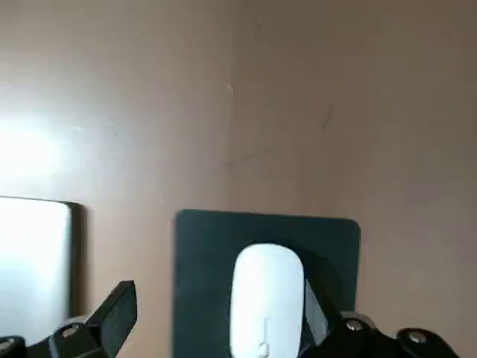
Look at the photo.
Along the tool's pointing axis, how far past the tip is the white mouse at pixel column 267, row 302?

2.8 in

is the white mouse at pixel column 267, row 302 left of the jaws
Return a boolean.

False

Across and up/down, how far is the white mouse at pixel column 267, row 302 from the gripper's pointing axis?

1.2 in right and 2.1 in down

